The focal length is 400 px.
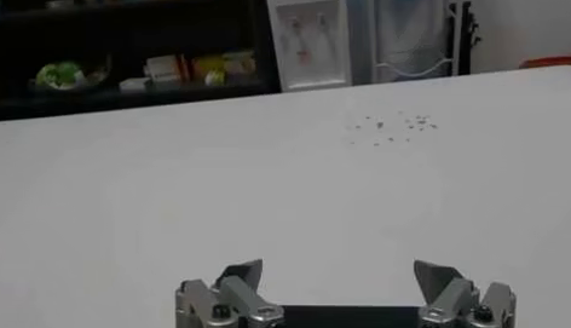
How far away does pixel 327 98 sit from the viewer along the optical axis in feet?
2.081

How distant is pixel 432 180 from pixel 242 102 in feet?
1.212

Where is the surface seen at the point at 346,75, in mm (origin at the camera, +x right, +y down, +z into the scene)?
(248, -355, 1610)

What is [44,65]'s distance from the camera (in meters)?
2.144

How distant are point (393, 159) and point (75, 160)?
0.435m

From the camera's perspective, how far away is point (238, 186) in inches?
17.86

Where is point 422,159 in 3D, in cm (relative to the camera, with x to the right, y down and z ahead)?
(15.6, -0.6, 44.2)

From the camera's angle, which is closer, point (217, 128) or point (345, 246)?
point (345, 246)

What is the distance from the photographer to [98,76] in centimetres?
198.0

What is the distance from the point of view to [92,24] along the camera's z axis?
2009 millimetres

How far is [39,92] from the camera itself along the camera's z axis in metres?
2.016

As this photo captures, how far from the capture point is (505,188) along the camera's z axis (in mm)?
373

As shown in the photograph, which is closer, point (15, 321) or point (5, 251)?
point (15, 321)

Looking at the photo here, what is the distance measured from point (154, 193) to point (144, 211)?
3.4cm

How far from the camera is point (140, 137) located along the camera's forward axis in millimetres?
613

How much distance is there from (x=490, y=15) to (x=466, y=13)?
181 mm

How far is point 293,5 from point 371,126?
110.7 cm

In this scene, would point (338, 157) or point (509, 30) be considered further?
point (509, 30)

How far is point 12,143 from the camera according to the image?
672 millimetres

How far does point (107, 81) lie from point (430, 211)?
2.009 metres

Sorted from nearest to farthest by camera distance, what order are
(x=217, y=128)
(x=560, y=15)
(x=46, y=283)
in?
(x=46, y=283)
(x=217, y=128)
(x=560, y=15)

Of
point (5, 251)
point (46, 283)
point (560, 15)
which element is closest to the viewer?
point (46, 283)

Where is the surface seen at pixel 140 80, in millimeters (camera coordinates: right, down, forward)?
(-664, -385, 1928)
